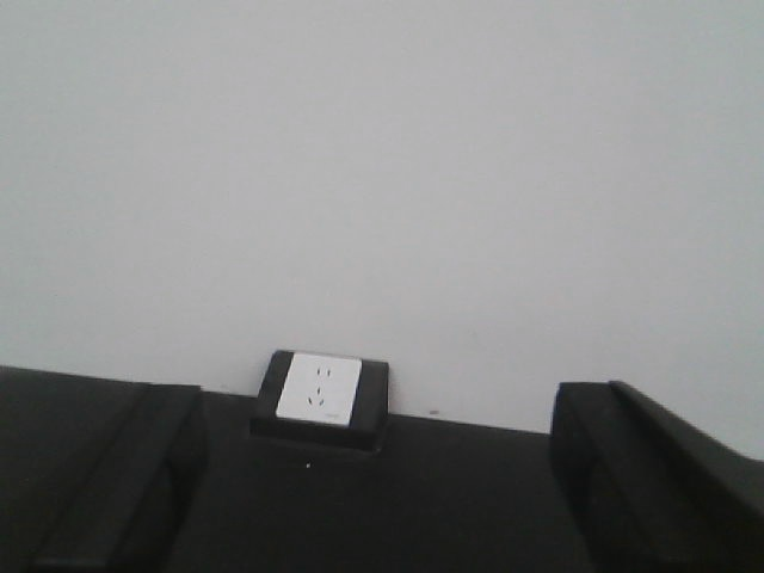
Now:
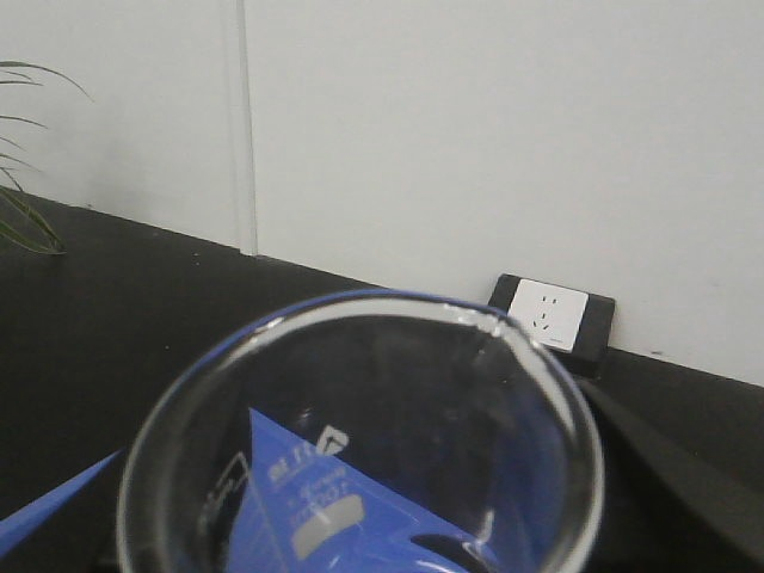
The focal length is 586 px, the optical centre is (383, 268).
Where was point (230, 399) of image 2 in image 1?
out of view
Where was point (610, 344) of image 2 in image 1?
[390, 410]
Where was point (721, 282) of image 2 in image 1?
[479, 333]
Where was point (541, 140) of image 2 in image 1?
[296, 208]
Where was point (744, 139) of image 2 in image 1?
[476, 197]
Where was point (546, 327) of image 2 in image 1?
[321, 403]
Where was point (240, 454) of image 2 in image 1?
out of view
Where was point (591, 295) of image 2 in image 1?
[364, 361]
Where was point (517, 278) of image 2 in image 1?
[290, 353]
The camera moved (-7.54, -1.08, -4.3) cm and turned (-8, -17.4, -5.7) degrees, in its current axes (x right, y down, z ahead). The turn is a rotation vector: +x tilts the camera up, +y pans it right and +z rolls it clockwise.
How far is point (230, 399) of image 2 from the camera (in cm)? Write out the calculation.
Same point in image 1: out of view, so can't triangulate
Depth ~ 9.7 cm
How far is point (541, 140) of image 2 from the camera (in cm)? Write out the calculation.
Same point in image 1: (296, 208)
Lens distortion: small
Corrected for the turn = (296, 208) rotated by (8, 17.4, 5.7) degrees = (486, 123)
Parallax in x = 486 - 541 = -55 px
Pixels from centre = 486 - 383 = 103 px
Depth = (focal length * move right - pixels from centre * move ahead) / parallax = (586 * (-7.54) - 103 * (-4.3)) / (-55) = (-4418.44 - (-442.9)) / (-55) = -3975.54 / (-55) = 72.3 cm
